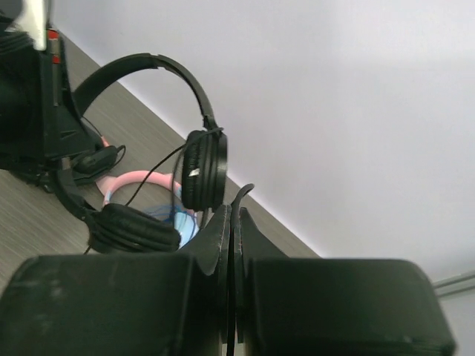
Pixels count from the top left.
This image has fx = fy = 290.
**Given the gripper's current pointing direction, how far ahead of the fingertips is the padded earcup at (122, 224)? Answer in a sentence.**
In the pointing direction, the distance still to close between the jaws and the padded earcup at (122, 224) is 0.03 m.

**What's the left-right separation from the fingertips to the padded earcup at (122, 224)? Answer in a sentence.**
Lining my fingers up with the padded earcup at (122, 224) takes a sideways move of 0.08 m to the left.

